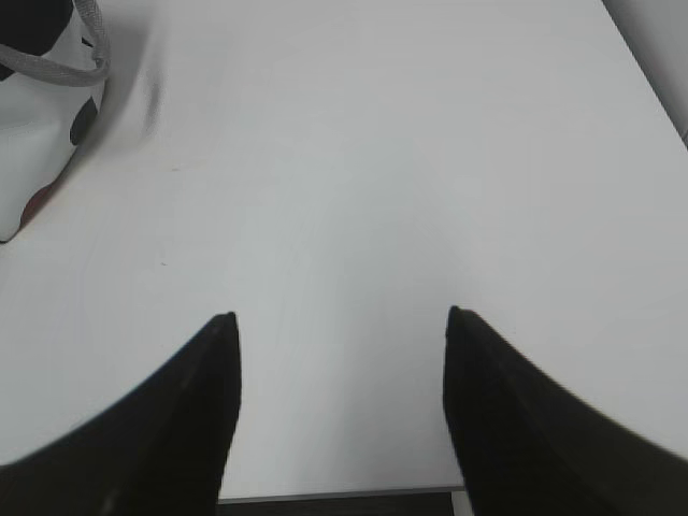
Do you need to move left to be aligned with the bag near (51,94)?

Yes.

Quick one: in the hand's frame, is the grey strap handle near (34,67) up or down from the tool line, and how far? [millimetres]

28 mm up.

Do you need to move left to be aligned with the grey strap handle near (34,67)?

Yes.

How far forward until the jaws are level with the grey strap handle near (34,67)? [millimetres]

Roughly 296 mm.

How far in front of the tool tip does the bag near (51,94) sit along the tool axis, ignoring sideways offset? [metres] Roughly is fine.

Roughly 0.32 m.

